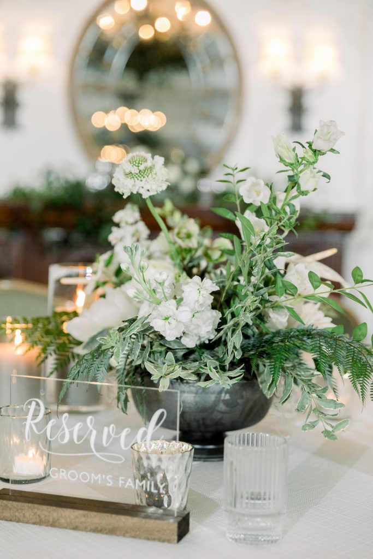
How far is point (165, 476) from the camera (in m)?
1.296
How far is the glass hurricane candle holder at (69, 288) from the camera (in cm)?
177.5
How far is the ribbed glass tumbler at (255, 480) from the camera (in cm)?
125.7
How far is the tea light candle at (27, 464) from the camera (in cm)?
137.1
